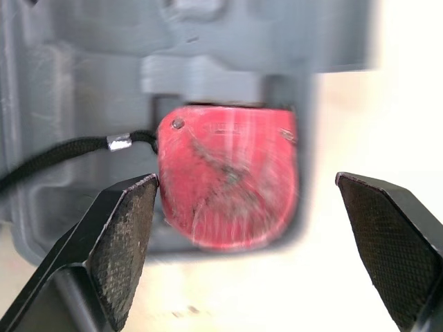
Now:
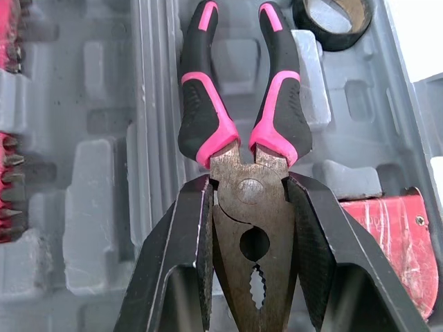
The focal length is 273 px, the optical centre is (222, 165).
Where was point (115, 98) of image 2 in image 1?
out of view
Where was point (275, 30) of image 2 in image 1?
out of view
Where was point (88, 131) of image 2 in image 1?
out of view
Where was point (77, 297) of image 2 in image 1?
out of view
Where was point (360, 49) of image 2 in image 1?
out of view
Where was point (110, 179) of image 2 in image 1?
out of view
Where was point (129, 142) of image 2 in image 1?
out of view
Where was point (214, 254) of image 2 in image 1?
on the gripper
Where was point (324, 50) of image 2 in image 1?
out of view
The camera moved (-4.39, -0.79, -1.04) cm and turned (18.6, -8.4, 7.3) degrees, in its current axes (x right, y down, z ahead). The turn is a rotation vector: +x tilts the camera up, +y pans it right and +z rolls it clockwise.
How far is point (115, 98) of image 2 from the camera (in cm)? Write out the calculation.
Same point in image 1: out of view, so can't triangulate
Estimated depth ≈ 12.6 cm
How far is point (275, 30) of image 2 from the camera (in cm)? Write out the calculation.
Same point in image 1: out of view, so can't triangulate
Estimated depth ≈ 13.4 cm
